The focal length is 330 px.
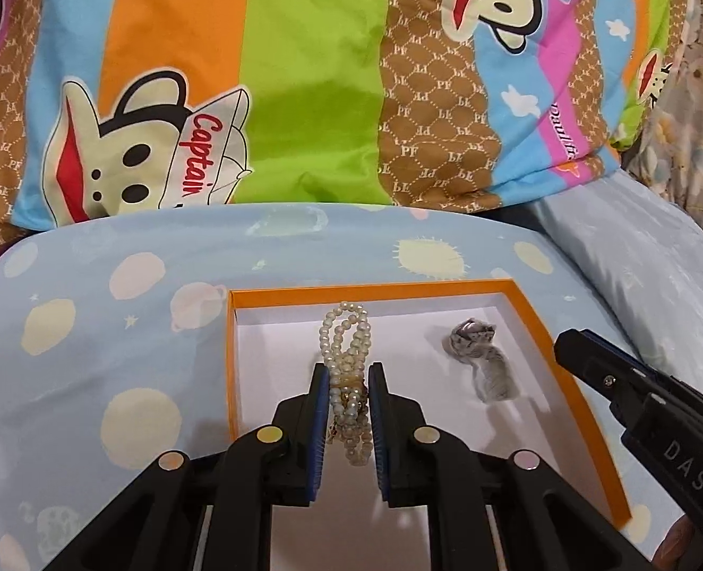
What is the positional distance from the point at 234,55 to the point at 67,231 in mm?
222

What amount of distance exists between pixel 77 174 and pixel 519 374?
1.310ft

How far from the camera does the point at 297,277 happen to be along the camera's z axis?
0.763ft

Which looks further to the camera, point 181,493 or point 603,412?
point 603,412

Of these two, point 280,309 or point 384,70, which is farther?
point 384,70

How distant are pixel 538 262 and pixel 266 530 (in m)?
0.350

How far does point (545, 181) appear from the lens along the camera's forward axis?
36.7 centimetres

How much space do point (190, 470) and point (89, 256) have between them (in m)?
0.232

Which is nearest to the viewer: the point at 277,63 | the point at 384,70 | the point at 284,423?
the point at 284,423

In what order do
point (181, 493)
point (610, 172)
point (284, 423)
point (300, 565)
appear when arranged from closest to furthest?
point (181, 493) → point (284, 423) → point (300, 565) → point (610, 172)

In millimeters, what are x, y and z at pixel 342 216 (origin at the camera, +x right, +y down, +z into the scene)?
(-8, -61, 284)

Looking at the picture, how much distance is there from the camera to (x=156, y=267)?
8.23 inches

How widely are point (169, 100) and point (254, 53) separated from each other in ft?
0.289

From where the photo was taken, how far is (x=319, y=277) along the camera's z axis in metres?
0.237

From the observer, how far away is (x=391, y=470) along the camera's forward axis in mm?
69

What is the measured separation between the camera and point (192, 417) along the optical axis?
14.9 cm

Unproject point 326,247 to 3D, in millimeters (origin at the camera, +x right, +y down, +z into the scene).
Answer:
(-20, -30, 259)

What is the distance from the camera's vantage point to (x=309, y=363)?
7.29 inches

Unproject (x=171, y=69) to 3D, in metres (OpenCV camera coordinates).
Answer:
(-0.158, -0.192, 0.209)

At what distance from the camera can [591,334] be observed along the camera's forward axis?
5.08 inches

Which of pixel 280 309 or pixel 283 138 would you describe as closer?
pixel 280 309

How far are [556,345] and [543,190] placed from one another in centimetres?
30.5

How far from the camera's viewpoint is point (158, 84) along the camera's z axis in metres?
0.210
